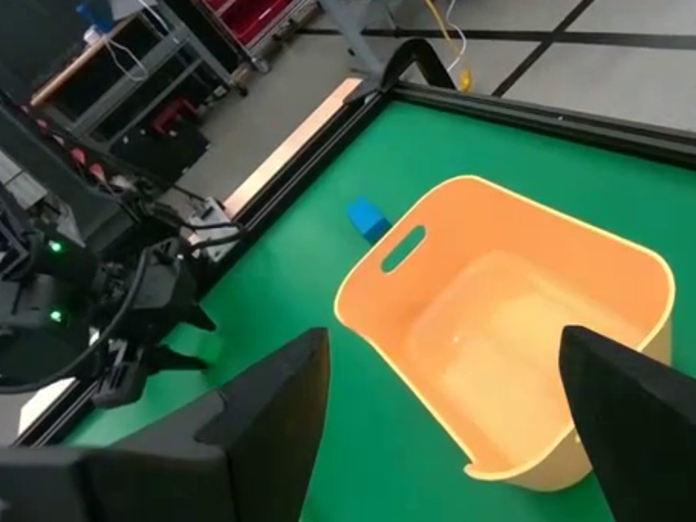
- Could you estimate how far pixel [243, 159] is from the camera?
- 3131 mm
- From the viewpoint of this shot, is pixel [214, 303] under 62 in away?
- yes
